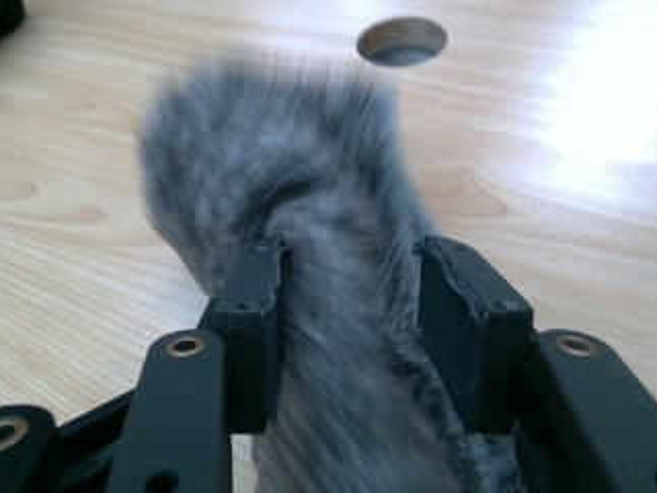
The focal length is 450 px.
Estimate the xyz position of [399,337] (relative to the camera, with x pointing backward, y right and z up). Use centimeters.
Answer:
(-10.5, 1.6, -2.1)

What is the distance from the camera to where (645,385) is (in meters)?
0.131

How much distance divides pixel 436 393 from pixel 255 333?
0.046 meters

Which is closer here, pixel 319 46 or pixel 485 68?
pixel 485 68

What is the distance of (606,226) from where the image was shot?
0.163m

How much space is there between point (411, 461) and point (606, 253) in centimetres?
11.5

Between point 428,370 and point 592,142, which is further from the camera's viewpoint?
point 592,142

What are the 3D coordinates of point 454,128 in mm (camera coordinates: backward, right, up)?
(-203, 57, 54)

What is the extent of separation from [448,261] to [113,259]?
0.494 ft

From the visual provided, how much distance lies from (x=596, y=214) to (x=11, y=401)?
22.3cm

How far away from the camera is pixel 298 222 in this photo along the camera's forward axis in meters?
0.112

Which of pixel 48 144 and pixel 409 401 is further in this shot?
pixel 48 144

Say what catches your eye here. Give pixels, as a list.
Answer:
- grey furry toy (335,237)

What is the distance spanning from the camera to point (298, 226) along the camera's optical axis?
112 millimetres

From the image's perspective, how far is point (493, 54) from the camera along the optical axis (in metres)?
0.231

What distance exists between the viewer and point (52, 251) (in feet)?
0.640

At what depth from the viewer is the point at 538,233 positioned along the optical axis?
16.6 centimetres

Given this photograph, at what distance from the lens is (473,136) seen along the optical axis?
0.199 meters
